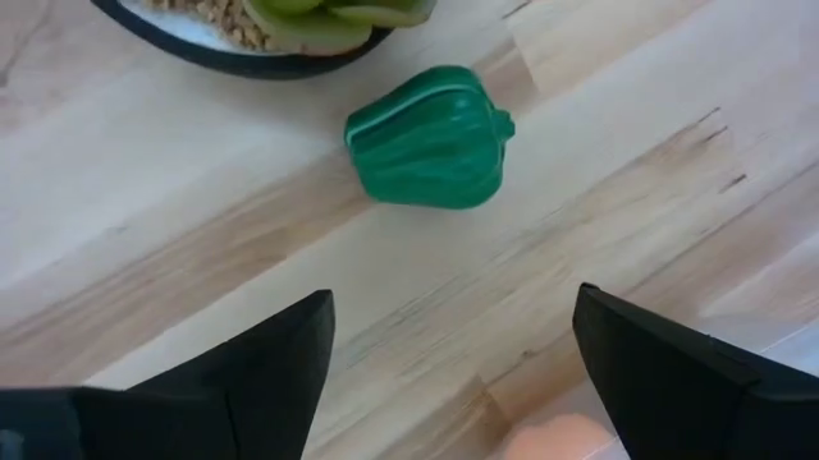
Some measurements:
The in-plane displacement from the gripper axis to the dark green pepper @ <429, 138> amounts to 1 centimetre left and 4 centimetres up.
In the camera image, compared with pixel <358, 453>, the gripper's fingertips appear higher.
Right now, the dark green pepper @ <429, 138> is 6 centimetres from the gripper tips.
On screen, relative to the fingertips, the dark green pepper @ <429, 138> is higher.
